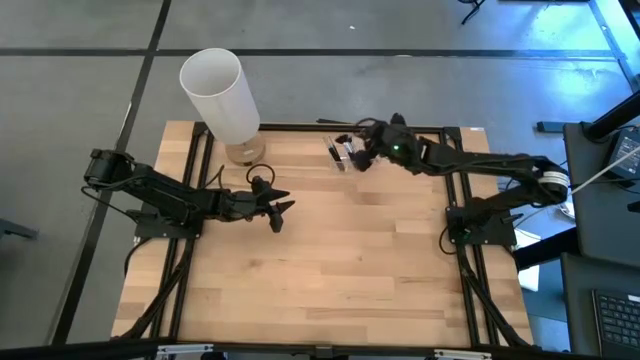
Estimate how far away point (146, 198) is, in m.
0.812
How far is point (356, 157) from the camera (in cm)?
85.8
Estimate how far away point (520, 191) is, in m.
0.759
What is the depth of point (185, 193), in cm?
78.6
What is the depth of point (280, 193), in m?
0.960
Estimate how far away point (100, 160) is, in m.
0.696
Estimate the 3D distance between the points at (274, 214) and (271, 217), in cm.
1.2
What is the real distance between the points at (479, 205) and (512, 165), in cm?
24.7
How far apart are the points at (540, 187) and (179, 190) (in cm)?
80.9
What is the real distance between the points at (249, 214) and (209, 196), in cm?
11.7
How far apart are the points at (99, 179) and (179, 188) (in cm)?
16.3
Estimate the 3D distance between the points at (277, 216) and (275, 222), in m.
0.018
